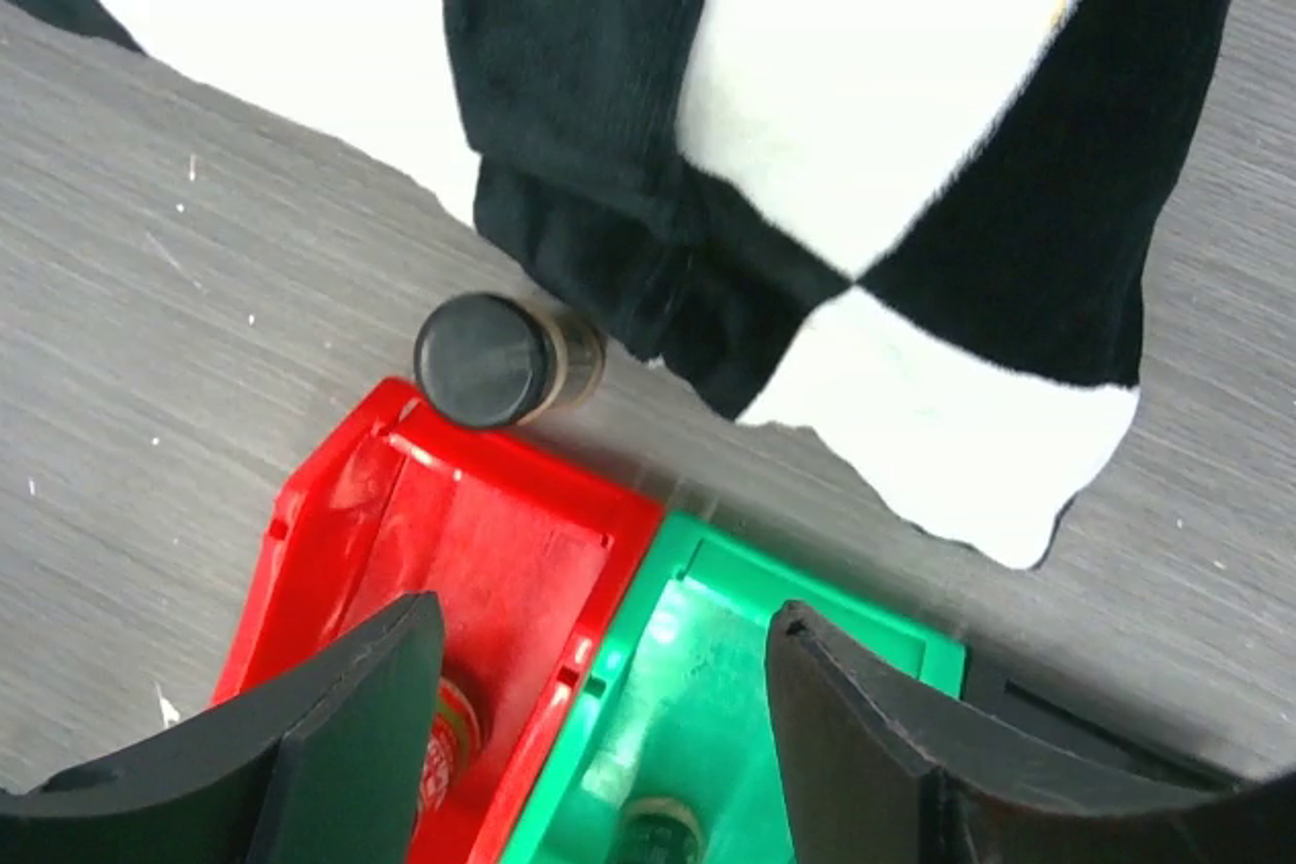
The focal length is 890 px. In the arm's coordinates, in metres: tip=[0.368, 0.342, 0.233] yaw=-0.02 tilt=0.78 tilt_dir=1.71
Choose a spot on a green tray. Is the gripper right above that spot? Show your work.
Green tray: pixel (664, 736)
Spot straight below the gripper: (687, 493)
Gap right in the image: about -0.009 m
Gap up in the image: about -0.104 m
Image right, in the arm's axes = (cos(yaw), sin(yaw)) = (cos(-0.02), sin(-0.02)) = (1.000, -0.020)
Image up, in the arm's axes = (-sin(yaw), cos(yaw)) = (0.020, 1.000)
Move = gap right * image right + gap up * image up = -0.009 * (1.000, -0.020) + (-0.104) * (0.020, 1.000) = (-0.011, -0.104) m
Target = tip + move = (0.368, 0.342) + (-0.011, -0.104) = (0.357, 0.238) m
Distance to move = sqrt((-0.011)^2 + (-0.104)^2) = 0.105 m
Lined up (within 0.02 m)? 0.105 >= 0.02, so no
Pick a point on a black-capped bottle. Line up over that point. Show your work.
Black-capped bottle: pixel (506, 353)
Spot straight below the gripper: (687, 493)
Gap right in the image: about -0.045 m
Gap up in the image: about 0.049 m
Image right, in the arm's axes = (cos(yaw), sin(yaw)) = (cos(-0.02), sin(-0.02)) = (1.000, -0.020)
Image up, in the arm's axes = (-sin(yaw), cos(yaw)) = (0.020, 1.000)
Move = gap right * image right + gap up * image up = -0.045 * (1.000, -0.020) + 0.049 * (0.020, 1.000) = (-0.044, 0.050) m
Target = tip + move = (0.368, 0.342) + (-0.044, 0.050) = (0.324, 0.392) m
Distance to move = sqrt((-0.044)^2 + 0.050^2) = 0.067 m
Lined up to begin with (within 0.02 m)? 0.067 >= 0.02, so no
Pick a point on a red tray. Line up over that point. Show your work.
Red tray: pixel (428, 506)
Spot straight below the gripper: (687, 493)
Gap right in the image: about -0.109 m
Gap up in the image: about -0.008 m
Image right, in the arm's axes = (cos(yaw), sin(yaw)) = (cos(-0.02), sin(-0.02)) = (1.000, -0.020)
Image up, in the arm's axes = (-sin(yaw), cos(yaw)) = (0.020, 1.000)
Move = gap right * image right + gap up * image up = -0.109 * (1.000, -0.020) + (-0.008) * (0.020, 1.000) = (-0.109, -0.006) m
Target = tip + move = (0.368, 0.342) + (-0.109, -0.006) = (0.259, 0.336) m
Distance to move = sqrt((-0.109)^2 + (-0.006)^2) = 0.109 m
Lined up to begin with (within 0.02 m)? 0.109 >= 0.02, so no
